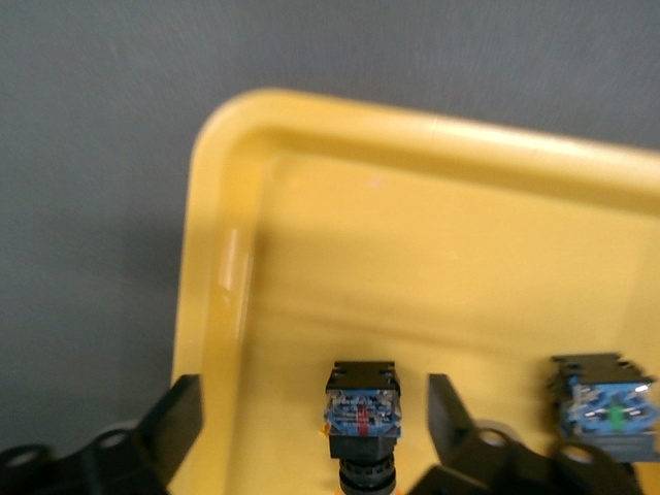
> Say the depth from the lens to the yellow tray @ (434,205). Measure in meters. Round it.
About 0.19 m from the camera.
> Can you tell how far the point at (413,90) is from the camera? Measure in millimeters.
Around 186 mm.
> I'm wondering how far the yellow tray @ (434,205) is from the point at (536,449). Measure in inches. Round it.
6 in
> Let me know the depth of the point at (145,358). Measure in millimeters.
About 233 mm.
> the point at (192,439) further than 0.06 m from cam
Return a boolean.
True
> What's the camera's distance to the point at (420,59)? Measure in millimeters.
Roughly 183 mm from the viewpoint.
